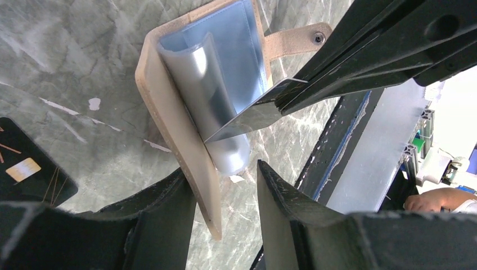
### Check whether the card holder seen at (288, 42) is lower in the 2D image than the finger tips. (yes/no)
no

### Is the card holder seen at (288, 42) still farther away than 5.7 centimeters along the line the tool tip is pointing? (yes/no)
yes

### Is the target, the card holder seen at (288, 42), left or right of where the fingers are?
right

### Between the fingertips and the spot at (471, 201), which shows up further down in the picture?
the spot at (471, 201)

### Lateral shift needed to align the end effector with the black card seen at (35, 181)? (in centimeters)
9.9 centimeters left

